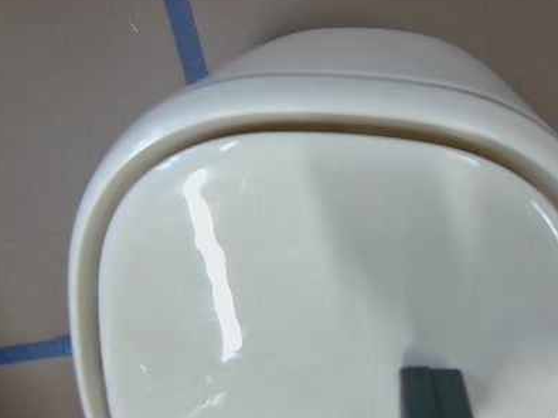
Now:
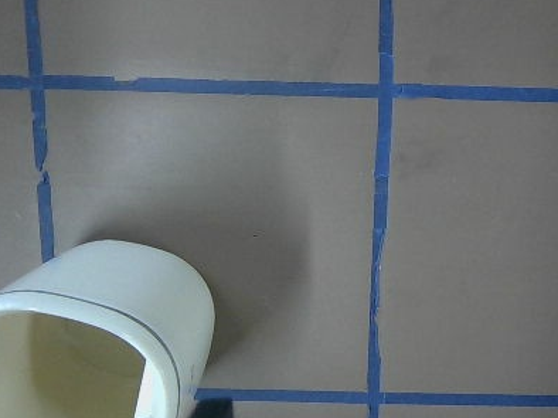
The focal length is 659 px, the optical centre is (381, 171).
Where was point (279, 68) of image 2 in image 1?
out of view
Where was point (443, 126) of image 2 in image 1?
out of view
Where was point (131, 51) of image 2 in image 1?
out of view
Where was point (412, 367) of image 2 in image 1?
out of view
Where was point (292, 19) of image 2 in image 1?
out of view
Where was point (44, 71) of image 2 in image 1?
out of view
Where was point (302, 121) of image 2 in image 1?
out of view
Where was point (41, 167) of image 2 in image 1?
out of view
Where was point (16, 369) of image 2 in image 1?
hidden
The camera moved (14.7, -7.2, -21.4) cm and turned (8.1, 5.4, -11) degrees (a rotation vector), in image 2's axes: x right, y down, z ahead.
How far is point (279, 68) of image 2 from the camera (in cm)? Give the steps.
Same point in image 1: out of view, so can't triangulate
Depth ≈ 45.5 cm
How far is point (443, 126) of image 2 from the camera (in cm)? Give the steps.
Same point in image 1: out of view, so can't triangulate
Depth ≈ 46.6 cm
